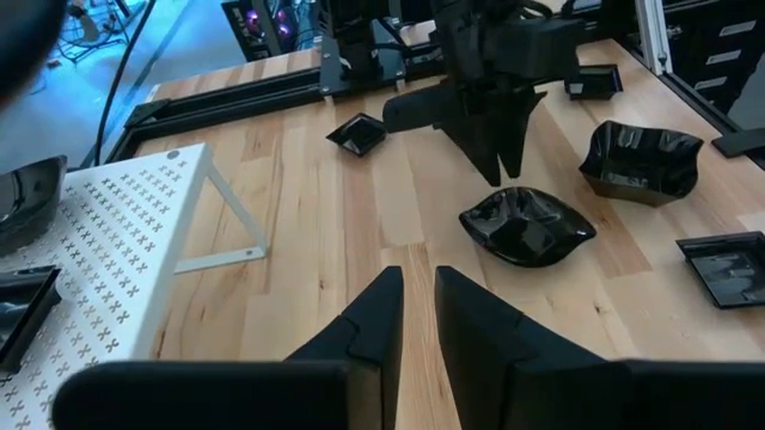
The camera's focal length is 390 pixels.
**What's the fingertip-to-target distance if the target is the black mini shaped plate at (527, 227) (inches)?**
9.5 in.

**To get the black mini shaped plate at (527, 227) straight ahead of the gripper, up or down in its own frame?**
Down.

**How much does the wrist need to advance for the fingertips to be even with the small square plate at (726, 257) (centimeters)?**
17.7 cm.

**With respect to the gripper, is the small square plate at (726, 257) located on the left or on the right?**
Right.

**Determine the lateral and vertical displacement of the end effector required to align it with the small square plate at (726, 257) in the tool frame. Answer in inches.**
Right: 10.1 in, then down: 3.0 in.

